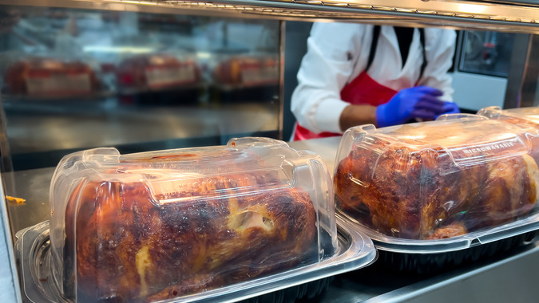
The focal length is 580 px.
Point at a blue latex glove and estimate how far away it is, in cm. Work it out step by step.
Location: (410, 106)
Edge pixels: (376, 116), (442, 93)
Apparent size = √((442 - 376)² + (116 - 93)²) = 70 px
Actual size ≈ 17.1 cm
Depth = focal length · actual size / apparent size = 580 · 17.1 / 70 = 141.7 cm
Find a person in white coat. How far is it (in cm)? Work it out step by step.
Location: (371, 78)
Edge pixels: (293, 94), (451, 62)
Apparent size = √((451 - 293)² + (94 - 62)²) = 161 px
Actual size ≈ 48.3 cm
Depth = focal length · actual size / apparent size = 580 · 48.3 / 161 = 174.0 cm
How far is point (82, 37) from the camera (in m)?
2.441
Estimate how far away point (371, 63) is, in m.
1.772
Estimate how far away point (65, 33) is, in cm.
238.2
